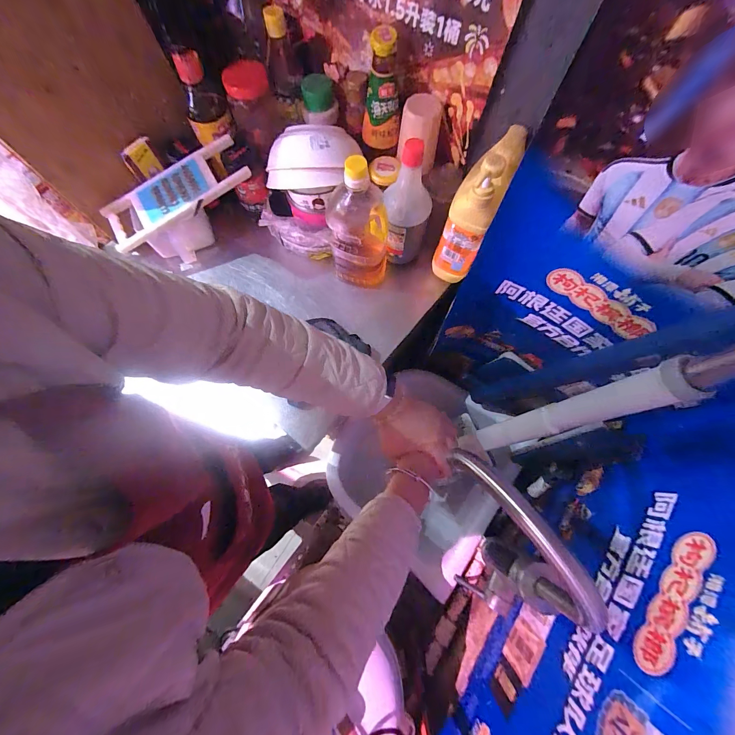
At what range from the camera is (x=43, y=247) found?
19.7cm

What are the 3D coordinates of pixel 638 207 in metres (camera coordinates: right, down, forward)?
(0.244, -0.143, 0.279)

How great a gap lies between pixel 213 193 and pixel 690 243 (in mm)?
639

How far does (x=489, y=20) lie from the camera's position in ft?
1.219

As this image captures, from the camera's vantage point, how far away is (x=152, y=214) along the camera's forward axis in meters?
0.546

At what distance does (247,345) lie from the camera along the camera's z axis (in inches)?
12.93

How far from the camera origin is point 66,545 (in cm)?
16.7

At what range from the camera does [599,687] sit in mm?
305

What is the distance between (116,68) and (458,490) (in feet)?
3.422

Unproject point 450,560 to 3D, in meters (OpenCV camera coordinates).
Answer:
(0.168, 0.391, 0.630)

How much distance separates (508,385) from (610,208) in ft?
1.384

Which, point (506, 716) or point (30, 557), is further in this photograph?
point (506, 716)

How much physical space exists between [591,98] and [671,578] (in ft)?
1.432

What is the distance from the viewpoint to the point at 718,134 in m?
0.221

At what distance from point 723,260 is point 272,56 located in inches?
27.91

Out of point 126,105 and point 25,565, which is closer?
point 25,565

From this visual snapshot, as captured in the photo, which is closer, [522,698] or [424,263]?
[522,698]

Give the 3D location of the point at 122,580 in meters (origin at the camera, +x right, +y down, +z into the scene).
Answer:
(-0.146, 0.127, 0.185)

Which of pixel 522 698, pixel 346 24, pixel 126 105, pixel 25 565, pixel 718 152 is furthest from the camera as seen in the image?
pixel 126 105

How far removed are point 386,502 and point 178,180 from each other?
0.629 metres

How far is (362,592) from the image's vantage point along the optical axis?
0.996ft

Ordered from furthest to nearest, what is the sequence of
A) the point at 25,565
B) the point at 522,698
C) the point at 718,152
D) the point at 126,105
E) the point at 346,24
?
the point at 126,105, the point at 346,24, the point at 522,698, the point at 718,152, the point at 25,565

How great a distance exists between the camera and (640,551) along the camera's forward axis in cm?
35.8
